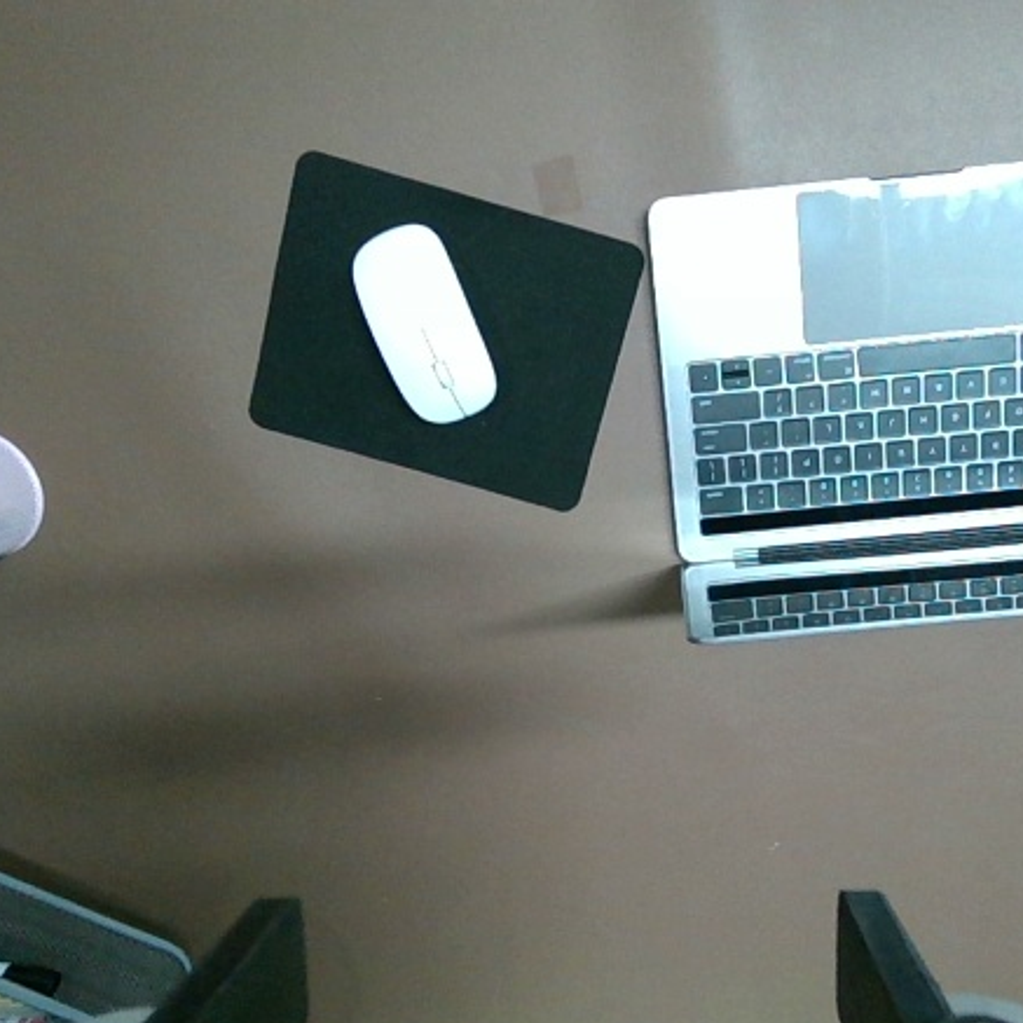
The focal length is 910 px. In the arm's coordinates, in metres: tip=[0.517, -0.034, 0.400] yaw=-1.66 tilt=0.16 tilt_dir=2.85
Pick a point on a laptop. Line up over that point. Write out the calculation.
Laptop: pixel (923, 368)
Going straight down, the gripper lands at: (636, 515)
Error right in the image ≈ 0.168 m
Error up in the image ≈ 0.086 m
Image right, in the arm's axes = (cos(yaw), sin(yaw)) = (cos(-1.66), sin(-1.66)) = (-0.089, -0.996)
Image up, in the arm's axes = (-sin(yaw), cos(yaw)) = (0.996, -0.089)
Move = error right × image right + error up × image up = 0.168 × (-0.089, -0.996) + 0.086 × (0.996, -0.089) = (0.071, -0.175) m
New position = tip + move = (0.517, -0.034) + (0.071, -0.175) = (0.588, -0.209) m
Length of the move = √(0.071² + (-0.175)²) = 0.189 m
Lined up already (within 0.02 m)? 0.189 ≥ 0.02, so no
